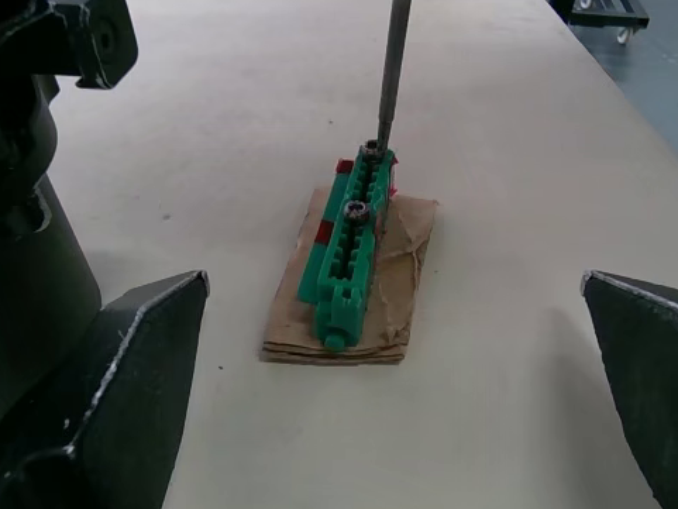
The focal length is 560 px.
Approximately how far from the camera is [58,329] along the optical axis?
9.9 cm

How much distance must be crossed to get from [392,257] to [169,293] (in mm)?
52

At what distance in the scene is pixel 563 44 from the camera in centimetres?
21.1

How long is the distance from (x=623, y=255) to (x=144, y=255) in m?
0.108

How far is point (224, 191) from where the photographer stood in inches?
5.71

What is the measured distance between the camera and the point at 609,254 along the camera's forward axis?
0.412 feet

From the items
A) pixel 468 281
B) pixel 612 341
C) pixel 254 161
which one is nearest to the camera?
pixel 612 341

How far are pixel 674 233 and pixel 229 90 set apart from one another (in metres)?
0.137

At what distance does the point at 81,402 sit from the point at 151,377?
0.014 meters

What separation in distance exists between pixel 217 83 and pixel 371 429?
13.5 centimetres

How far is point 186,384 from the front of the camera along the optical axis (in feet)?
0.297

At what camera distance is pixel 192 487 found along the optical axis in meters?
0.089

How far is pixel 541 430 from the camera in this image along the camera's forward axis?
0.094 meters

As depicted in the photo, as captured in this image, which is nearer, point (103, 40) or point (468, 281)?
point (103, 40)

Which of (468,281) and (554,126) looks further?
(554,126)

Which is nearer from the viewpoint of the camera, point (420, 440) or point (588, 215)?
point (420, 440)

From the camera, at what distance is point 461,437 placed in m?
0.094

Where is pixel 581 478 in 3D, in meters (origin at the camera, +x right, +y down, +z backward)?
(0.039, 0.036, -0.089)

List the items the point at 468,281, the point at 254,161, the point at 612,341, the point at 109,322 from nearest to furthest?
the point at 109,322 → the point at 612,341 → the point at 468,281 → the point at 254,161

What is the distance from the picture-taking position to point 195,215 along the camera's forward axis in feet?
0.453

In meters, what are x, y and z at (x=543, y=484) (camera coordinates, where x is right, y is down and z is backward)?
(0.032, 0.036, -0.088)

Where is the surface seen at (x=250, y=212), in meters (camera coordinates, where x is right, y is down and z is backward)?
(-0.022, -0.011, -0.139)

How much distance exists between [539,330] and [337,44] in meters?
0.143
